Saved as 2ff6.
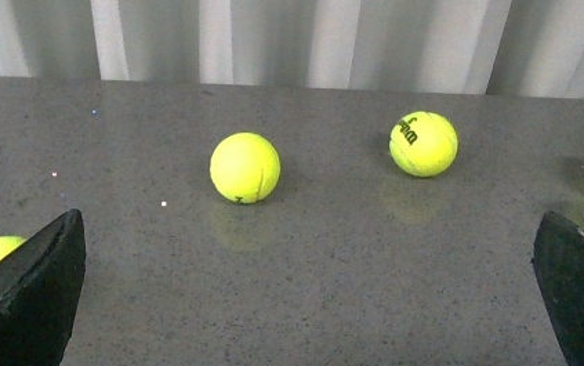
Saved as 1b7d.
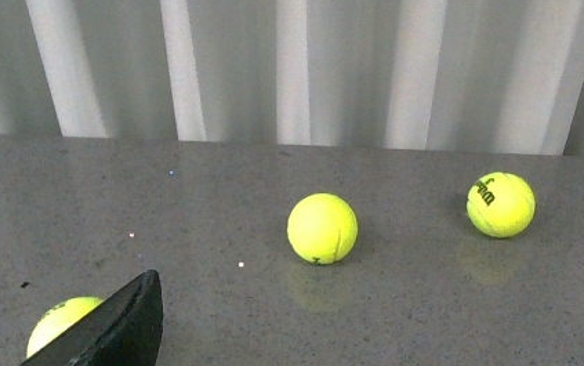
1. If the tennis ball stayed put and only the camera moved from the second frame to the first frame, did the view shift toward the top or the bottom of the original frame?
The bottom.
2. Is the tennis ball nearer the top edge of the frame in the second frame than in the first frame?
No.
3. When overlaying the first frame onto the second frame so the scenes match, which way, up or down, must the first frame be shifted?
Down.
